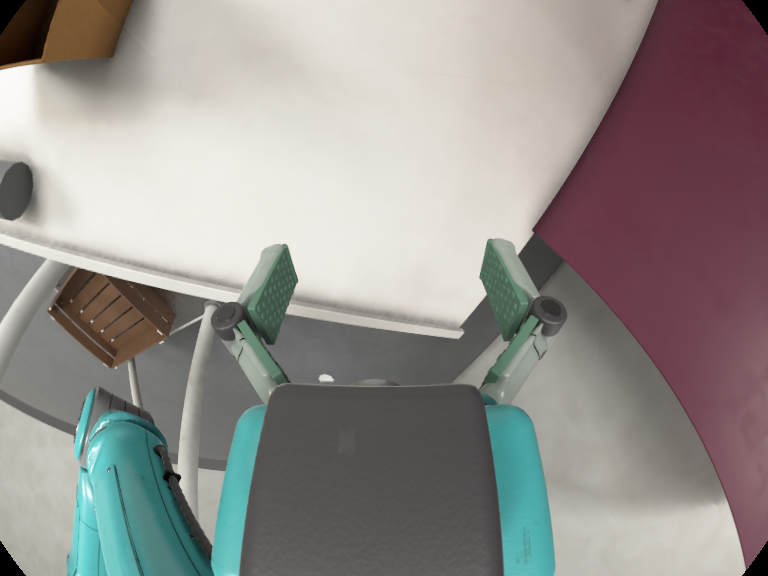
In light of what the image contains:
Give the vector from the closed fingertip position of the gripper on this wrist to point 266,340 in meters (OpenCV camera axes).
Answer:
(-0.052, 0.037, -0.025)

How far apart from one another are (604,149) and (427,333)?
14.12 inches

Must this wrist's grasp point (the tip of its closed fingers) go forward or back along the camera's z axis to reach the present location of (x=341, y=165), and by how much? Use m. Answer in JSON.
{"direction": "forward", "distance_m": 0.092}

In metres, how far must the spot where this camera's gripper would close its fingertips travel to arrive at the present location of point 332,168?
0.14

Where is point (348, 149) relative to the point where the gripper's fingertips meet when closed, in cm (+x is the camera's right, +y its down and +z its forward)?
(-3.3, -10.6, 8.3)

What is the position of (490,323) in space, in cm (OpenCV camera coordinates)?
(76.9, 25.6, 189.0)

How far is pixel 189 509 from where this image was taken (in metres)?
0.09

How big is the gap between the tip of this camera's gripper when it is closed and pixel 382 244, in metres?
0.16

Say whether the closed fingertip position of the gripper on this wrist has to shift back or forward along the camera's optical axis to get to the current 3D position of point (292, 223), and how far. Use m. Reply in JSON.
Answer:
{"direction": "forward", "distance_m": 0.116}

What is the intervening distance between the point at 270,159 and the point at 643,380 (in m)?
1.85

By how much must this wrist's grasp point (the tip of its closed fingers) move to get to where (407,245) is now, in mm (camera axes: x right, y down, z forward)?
(24, -33, 169)

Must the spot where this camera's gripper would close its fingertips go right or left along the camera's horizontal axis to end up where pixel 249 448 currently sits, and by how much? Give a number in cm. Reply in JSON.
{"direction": "left", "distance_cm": 3.0}

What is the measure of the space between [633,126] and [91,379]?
3.03 meters

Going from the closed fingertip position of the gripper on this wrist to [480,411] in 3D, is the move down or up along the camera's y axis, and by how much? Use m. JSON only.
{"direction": "down", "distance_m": 0.031}

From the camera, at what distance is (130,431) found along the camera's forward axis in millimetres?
126

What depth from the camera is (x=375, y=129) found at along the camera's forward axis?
212 millimetres

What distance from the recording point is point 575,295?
1.53 metres

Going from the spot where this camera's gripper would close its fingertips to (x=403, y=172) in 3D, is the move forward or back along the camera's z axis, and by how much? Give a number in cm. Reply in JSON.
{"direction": "forward", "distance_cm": 11.0}

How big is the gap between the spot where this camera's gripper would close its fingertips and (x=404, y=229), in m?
0.16

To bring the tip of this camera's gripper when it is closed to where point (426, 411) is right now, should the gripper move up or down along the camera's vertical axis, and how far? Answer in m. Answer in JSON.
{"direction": "down", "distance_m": 0.031}
